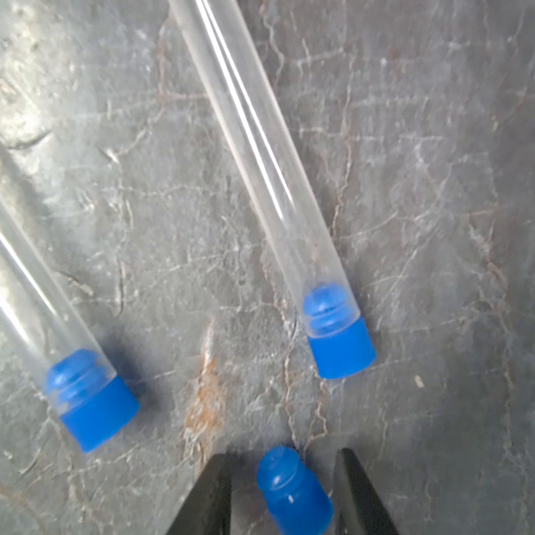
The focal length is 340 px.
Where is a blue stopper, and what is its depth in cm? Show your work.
Pixel: (299, 503)
Opposite edges: (267, 508), (318, 482)
Apparent size = √((318 − 267)² + (508 − 482)²) = 57 px
True size ≈ 1.6 cm
Distance = focal length × true size ÷ apparent size = 340 × 1.6 ÷ 57 = 9.5 cm
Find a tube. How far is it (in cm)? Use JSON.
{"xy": [33, 304], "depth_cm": 8.9}
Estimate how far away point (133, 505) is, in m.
0.101
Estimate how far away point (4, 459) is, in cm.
9.5
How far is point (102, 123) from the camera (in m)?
0.087
